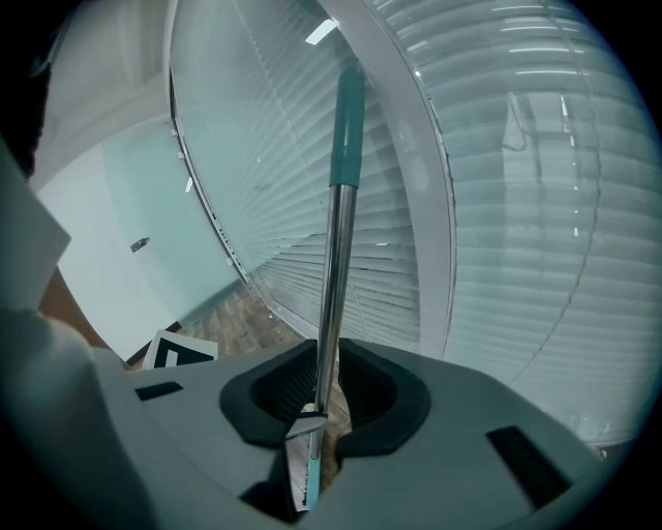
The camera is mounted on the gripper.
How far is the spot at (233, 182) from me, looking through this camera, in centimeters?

42 cm

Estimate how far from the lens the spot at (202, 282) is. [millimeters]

1501 mm

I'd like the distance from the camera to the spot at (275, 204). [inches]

13 in

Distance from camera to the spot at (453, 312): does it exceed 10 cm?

yes

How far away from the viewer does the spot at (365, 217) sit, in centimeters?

21 cm

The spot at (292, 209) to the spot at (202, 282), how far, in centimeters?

187 cm

